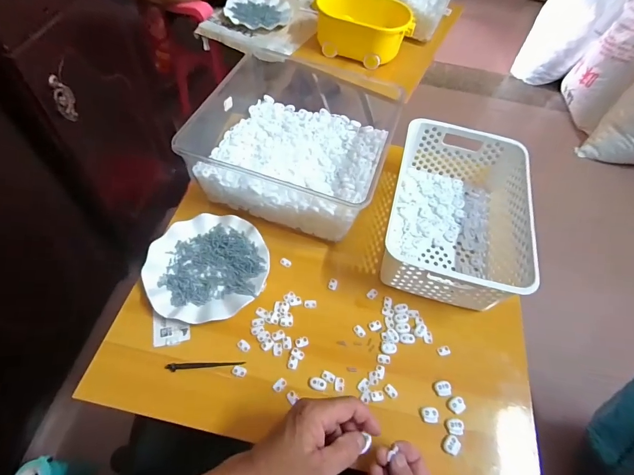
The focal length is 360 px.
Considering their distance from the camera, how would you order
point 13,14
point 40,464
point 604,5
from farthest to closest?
point 604,5
point 40,464
point 13,14

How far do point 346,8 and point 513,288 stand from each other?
790 mm

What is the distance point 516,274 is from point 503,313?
7.0 centimetres

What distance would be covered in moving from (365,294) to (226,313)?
213mm

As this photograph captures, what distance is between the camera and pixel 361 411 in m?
0.365

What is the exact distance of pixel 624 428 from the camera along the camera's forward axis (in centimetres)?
69.1

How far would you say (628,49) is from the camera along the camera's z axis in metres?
1.401

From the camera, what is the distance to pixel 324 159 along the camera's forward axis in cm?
65.6

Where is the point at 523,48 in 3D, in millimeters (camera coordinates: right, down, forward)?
(1056, -970, 1822)

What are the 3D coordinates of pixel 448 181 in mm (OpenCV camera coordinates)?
(258, -109, 697)

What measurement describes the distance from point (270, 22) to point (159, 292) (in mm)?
804

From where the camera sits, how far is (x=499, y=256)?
1.906 feet

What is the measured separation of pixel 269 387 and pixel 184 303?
172 millimetres

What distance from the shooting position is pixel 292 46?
0.921 m

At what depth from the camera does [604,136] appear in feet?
4.953

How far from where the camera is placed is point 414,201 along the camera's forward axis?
2.134 feet

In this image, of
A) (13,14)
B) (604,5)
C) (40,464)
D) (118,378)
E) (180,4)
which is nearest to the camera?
(118,378)

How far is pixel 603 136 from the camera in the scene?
4.985 feet

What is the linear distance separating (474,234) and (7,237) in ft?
2.989

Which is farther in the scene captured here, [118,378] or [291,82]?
[291,82]

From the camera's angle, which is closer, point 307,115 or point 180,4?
point 307,115

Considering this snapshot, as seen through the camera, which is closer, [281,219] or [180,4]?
[281,219]

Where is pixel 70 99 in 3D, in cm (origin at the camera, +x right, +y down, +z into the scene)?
(-46.1, -25.8, 66.6)
